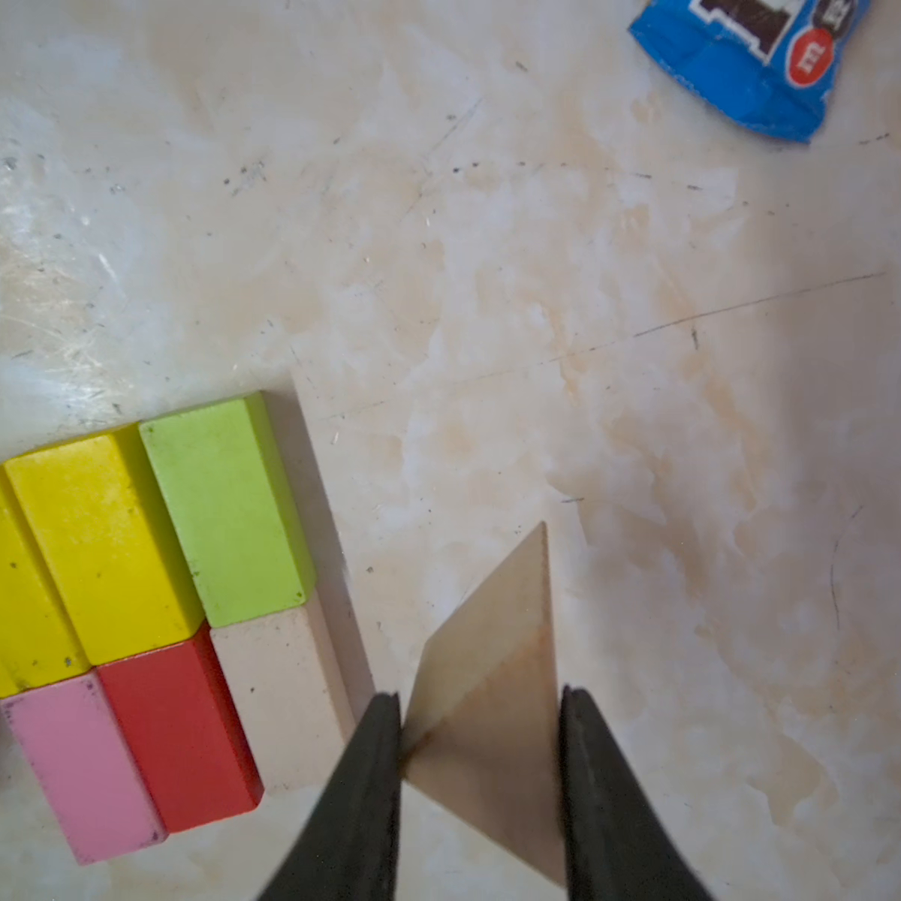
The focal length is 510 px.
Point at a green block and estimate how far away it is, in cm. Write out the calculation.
Location: (214, 455)
Endpoints: (199, 408), (261, 615)
Span in pixels = sqrt((261 - 199)^2 + (615 - 408)^2) = 216 px
Real span ≈ 6.0 cm
Depth = focal length * real span / span in pixels = 510 * 6.0 / 216 = 14.2 cm
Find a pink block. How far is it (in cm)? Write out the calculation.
Location: (64, 724)
Endpoints: (46, 686), (120, 854)
Span in pixels = sqrt((120 - 46)^2 + (854 - 686)^2) = 184 px
Real span ≈ 6.0 cm
Depth = focal length * real span / span in pixels = 510 * 6.0 / 184 = 16.6 cm
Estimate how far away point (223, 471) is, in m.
0.14
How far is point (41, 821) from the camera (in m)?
0.17
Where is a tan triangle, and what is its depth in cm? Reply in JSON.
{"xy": [479, 733], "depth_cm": 8.3}
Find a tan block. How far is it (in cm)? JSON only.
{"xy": [274, 652], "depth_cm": 15.7}
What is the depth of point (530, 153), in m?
0.15
